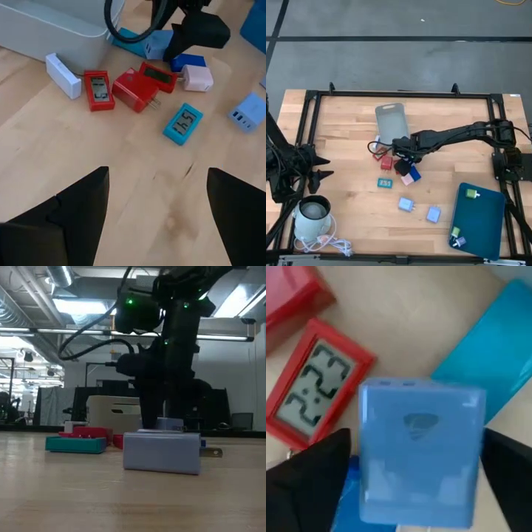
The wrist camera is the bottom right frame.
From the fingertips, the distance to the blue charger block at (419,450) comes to 23mm.
